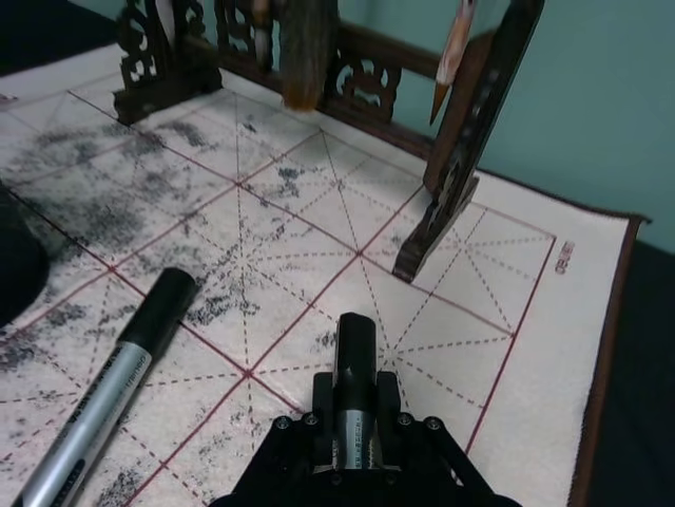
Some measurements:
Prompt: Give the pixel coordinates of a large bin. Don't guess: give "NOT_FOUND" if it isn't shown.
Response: NOT_FOUND

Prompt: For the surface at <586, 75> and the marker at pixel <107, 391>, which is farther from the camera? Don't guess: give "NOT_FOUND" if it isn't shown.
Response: surface at <586, 75>

